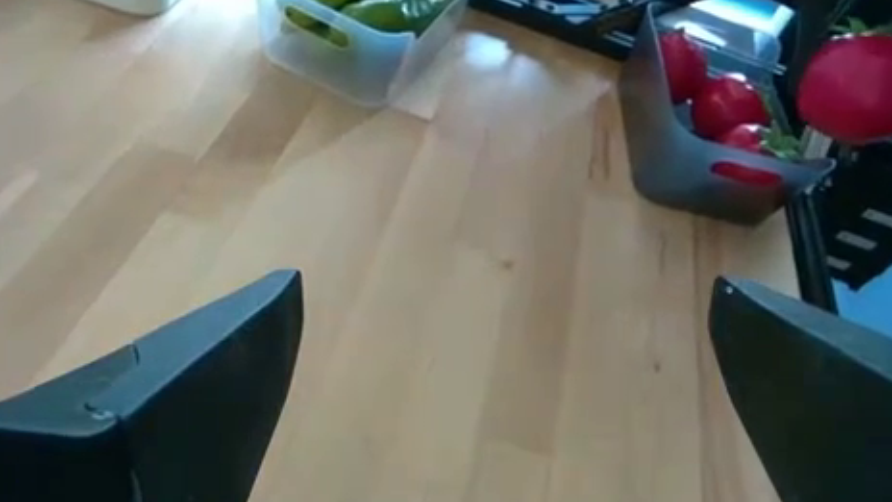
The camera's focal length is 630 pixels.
Prompt: Were the dark grey basket @ column 687, row 164 exchanged with an item placed at the very middle of the picture, in which direction, right or left, would the dark grey basket @ column 687, row 164 be carried?
Response: Left

Prompt: To remove the tomato @ column 862, row 83 from the shot by discarding one half, right or left, which half goes?
Response: Right

Prompt: To slip past the tomato @ column 862, row 83 without contact, should the gripper travel along the left or right part of the frame?
Response: Left

